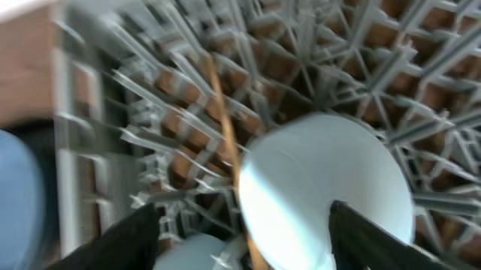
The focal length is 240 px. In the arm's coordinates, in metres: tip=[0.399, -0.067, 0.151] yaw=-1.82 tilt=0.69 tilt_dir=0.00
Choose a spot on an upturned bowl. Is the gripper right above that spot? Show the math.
Upturned bowl: at (323, 187)
Spot straight below the gripper: (258, 211)
Offset right in the image: about 0.039 m
Offset up in the image: about 0.015 m
Image right, in the arm's axes = (cos(yaw), sin(yaw)) = (cos(-1.82), sin(-1.82)) = (-0.247, -0.969)
Image up, in the arm's axes = (-sin(yaw), cos(yaw)) = (0.969, -0.247)
Move = offset right * image right + offset up * image up = 0.039 * (-0.247, -0.969) + 0.015 * (0.969, -0.247) = (0.005, -0.041) m
New position = tip + move = (0.399, -0.067) + (0.005, -0.041) = (0.404, -0.108) m
Length of the move = sqrt(0.005^2 + (-0.041)^2) = 0.041 m
Lined up (within 0.02 m)? 0.041 >= 0.02, so no
